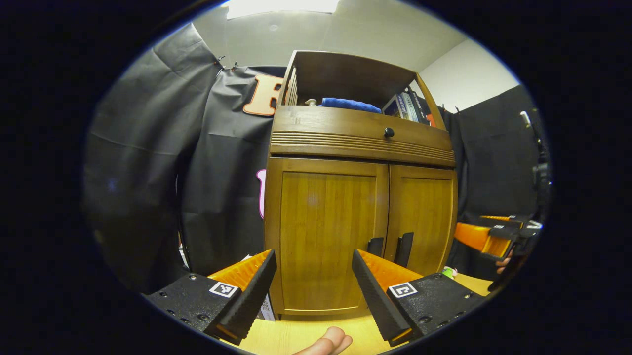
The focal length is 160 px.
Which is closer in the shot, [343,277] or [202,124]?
[343,277]

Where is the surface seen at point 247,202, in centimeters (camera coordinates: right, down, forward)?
(-29.4, 10.8, 63.1)

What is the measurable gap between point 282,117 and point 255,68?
0.836 meters

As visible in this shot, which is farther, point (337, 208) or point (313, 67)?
point (313, 67)

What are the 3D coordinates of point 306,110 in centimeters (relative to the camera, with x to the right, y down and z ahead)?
(-2.1, -19.2, 34.7)

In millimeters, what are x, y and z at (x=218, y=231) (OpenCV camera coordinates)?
(-391, 237, 520)

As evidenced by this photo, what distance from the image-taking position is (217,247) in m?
0.508

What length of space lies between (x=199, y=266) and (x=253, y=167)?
0.565 meters

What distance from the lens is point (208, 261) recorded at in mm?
467

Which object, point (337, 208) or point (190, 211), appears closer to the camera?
point (337, 208)

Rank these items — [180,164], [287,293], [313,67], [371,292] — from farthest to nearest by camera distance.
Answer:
[313,67], [180,164], [287,293], [371,292]

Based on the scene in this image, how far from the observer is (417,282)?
6.2 cm

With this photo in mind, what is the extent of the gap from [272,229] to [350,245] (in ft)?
0.554

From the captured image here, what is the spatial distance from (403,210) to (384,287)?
0.987 feet

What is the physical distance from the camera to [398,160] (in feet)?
1.112

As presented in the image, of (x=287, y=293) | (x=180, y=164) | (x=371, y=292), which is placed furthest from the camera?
(x=180, y=164)

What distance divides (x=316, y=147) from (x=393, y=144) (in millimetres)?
191

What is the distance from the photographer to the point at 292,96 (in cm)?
54.4

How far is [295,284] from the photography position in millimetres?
282

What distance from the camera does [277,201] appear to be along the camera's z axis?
0.987 ft

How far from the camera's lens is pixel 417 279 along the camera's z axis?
0.067m

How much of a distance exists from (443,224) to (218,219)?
785 millimetres

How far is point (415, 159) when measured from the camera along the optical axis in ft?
1.121
